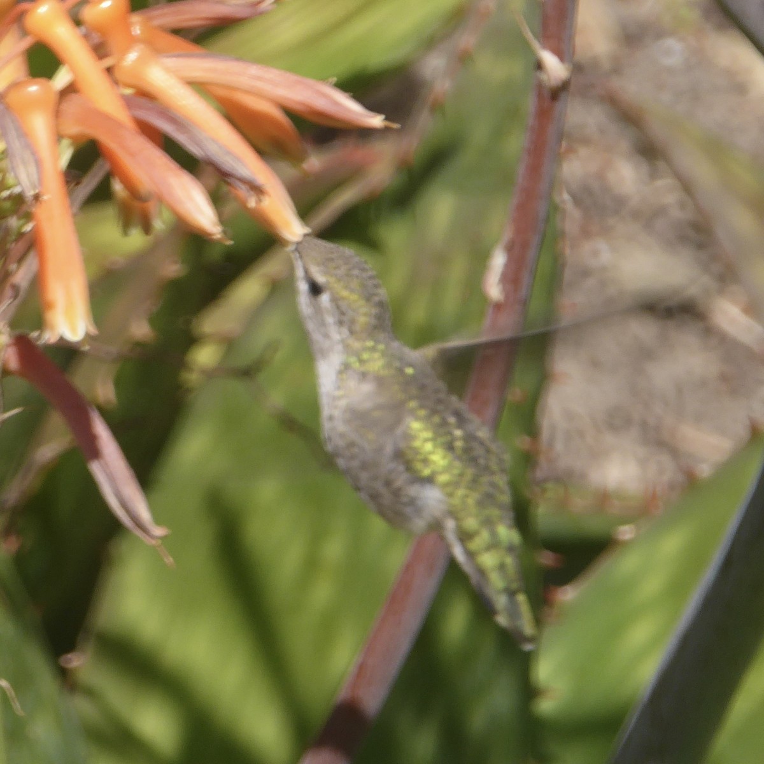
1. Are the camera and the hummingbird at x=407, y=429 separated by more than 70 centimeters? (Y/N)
N
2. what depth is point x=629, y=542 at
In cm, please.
around 32.2 centimeters
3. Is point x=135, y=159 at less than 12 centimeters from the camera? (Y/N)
N
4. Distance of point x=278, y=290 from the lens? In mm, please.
around 289 millimeters
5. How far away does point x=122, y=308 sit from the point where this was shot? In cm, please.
around 28.3 centimeters
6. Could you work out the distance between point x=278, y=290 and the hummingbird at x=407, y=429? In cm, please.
around 3.4 centimeters
